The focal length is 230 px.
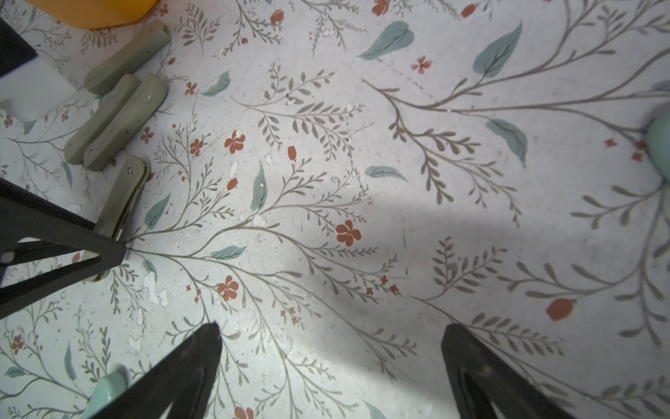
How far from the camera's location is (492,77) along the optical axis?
0.418ft

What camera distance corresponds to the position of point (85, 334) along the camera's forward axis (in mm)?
191

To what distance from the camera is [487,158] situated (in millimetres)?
123

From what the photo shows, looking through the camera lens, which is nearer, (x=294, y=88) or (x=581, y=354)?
(x=581, y=354)

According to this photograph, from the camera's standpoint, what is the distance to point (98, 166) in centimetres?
20.9

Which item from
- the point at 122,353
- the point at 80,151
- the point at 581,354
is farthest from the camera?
the point at 80,151

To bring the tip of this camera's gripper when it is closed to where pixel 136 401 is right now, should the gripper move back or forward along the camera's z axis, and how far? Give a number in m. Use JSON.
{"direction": "back", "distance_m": 0.037}

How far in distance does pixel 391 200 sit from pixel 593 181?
0.091 meters

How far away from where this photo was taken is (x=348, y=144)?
147 millimetres

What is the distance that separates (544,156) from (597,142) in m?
0.022

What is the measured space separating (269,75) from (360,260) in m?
0.139

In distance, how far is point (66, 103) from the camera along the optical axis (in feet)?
0.810

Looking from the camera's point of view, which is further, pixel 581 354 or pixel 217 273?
pixel 217 273

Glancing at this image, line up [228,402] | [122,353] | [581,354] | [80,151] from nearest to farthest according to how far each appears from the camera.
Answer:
[581,354] < [228,402] < [122,353] < [80,151]

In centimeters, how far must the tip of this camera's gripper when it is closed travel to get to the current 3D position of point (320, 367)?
5.2

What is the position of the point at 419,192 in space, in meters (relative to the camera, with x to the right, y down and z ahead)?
(0.049, -0.006, 0.130)

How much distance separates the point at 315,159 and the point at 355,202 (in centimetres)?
3.8

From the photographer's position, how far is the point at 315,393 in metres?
0.132

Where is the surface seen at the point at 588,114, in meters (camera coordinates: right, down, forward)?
(0.124, -0.041, 0.112)

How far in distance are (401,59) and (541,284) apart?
0.442ft

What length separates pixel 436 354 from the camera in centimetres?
11.7

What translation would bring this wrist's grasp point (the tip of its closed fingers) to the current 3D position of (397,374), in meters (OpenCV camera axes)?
(0.033, 0.031, 0.026)

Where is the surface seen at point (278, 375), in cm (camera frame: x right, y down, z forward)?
(-3.2, 9.4, 13.9)

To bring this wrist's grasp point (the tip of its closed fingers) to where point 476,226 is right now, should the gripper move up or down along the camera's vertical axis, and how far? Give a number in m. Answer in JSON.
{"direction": "up", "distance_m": 0.041}

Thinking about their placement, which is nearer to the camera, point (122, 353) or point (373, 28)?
point (373, 28)

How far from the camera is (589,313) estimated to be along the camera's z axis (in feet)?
0.337
